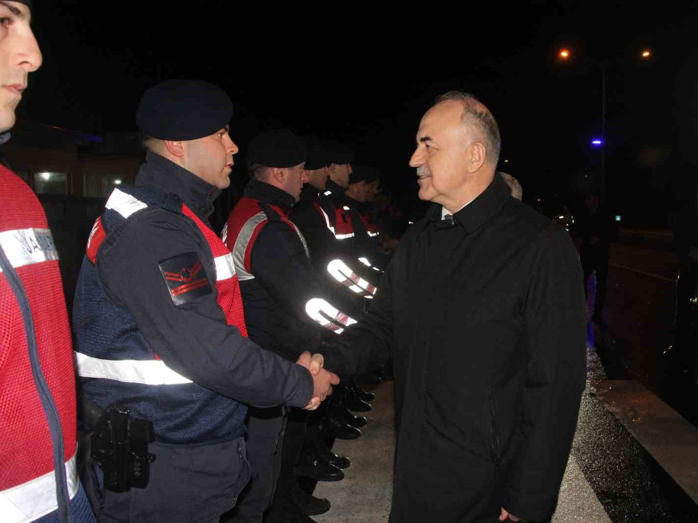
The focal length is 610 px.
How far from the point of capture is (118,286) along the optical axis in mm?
2078

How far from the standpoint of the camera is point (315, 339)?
377 centimetres

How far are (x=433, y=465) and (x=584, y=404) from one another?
457 cm

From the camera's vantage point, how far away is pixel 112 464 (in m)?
2.11

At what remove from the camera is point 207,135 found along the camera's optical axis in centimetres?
246

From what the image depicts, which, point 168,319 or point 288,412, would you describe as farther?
point 288,412

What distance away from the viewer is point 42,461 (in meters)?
1.49

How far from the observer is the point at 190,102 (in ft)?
7.96

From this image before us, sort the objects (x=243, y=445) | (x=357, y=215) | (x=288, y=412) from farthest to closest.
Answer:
(x=357, y=215)
(x=288, y=412)
(x=243, y=445)

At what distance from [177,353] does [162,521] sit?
2.08 feet

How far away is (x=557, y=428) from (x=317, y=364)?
1.08 m

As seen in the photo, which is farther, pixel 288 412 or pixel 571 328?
pixel 288 412

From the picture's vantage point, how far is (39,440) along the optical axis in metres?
1.48

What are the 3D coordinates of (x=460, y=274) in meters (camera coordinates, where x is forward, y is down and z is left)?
(2.26, 0.05, -0.41)

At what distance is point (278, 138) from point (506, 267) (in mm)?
2183

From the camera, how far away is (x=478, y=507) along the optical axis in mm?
2141

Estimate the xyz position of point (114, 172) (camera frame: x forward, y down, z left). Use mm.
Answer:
(9394, -1358, 3572)

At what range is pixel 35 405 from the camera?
4.88 ft

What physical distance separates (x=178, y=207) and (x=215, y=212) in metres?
7.06

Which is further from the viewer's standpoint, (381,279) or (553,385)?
(381,279)

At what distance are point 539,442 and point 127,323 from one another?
147cm

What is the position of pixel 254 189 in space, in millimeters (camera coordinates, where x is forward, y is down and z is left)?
(3774, -446, 580)

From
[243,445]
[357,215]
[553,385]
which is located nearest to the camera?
[553,385]
